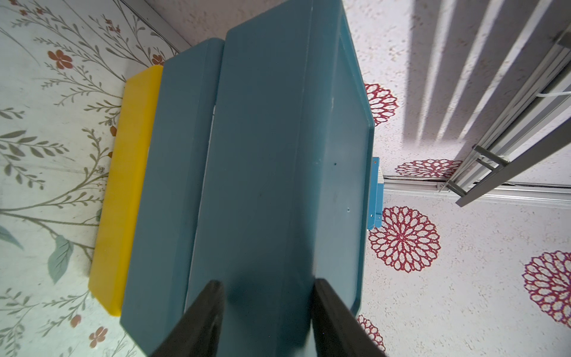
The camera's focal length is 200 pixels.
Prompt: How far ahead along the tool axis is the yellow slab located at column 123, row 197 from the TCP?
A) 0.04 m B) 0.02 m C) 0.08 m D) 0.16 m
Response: C) 0.08 m

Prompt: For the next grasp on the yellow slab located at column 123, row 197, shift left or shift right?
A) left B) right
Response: A) left

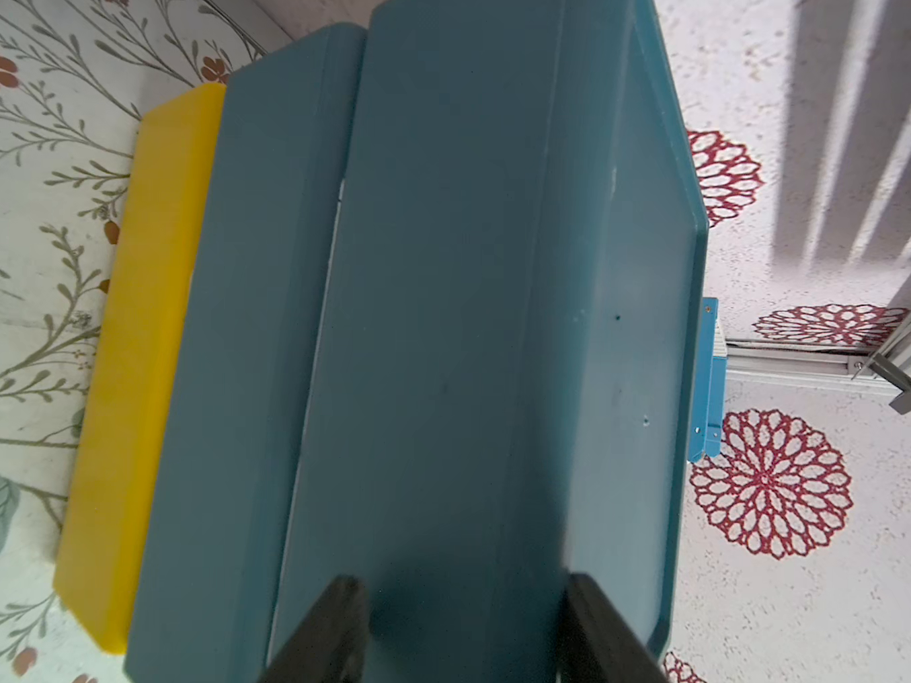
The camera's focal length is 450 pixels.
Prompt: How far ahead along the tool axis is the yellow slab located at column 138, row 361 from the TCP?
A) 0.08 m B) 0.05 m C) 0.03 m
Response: A) 0.08 m

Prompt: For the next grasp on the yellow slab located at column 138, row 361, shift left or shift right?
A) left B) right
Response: A) left

